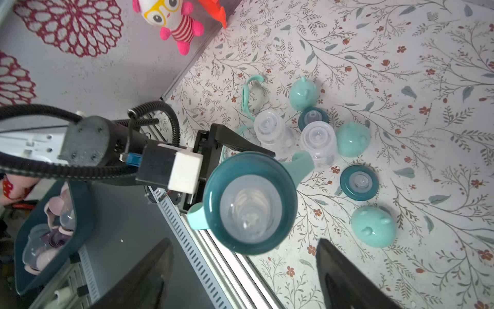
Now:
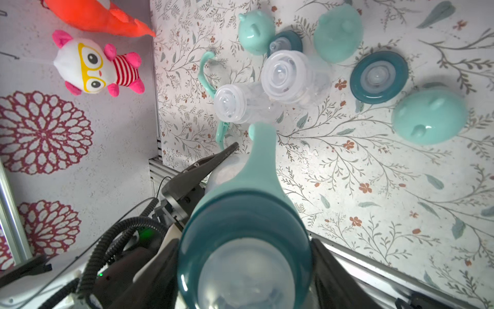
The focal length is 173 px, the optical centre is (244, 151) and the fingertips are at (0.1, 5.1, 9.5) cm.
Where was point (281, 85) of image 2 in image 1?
[314, 143]
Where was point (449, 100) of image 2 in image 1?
[390, 224]
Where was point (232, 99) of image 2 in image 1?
[273, 124]
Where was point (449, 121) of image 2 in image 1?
[384, 237]
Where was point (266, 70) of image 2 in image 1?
[312, 126]
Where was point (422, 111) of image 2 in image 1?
[374, 219]
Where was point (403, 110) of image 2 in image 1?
[364, 212]
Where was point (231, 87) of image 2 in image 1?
[277, 116]
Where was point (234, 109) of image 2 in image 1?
[270, 132]
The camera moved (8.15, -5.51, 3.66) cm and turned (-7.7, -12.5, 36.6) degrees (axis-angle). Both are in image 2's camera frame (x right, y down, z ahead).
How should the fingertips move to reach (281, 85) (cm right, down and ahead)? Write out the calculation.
Match in image 1: (314, 143)
Lens distortion: small
Corrected for the turn = (314, 143) rotated by (7.7, 12.5, -36.6) degrees = (333, 59)
Disparity in x = 333 - 281 = 52 px
Pixels from centre = 333 - 244 = 89 px
Depth = (focal length × move right - pixels from centre × move ahead) / disparity = (173 × 8.15 - 89 × 3.66) / 52 = (1409.95 - 325.74) / 52 = 1084.21 / 52 = 20.9 cm
Right of the camera ≈ 4.4 cm
Down from the camera ≈ -7.4 cm
Offset = (right, down, depth) - fingertips = (4.4, -7.4, 20.9) - (0.1, 5.1, 9.5) = (4.3, -12.5, 11.4) cm
Is that point where the fingertips would close? no
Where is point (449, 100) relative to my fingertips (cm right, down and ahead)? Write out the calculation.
Match in image 1: (390, 224)
Lens distortion: small, but non-square pixels can throw off triangulation
Depth by eye ≈ 19.3 cm
Right of the camera ≈ 22.9 cm
Down from the camera ≈ -5.3 cm
Offset = (right, down, depth) - fingertips = (22.9, -5.3, 19.3) - (0.1, 5.1, 9.5) = (22.8, -10.4, 9.8) cm
Is that point where the fingertips would close? no
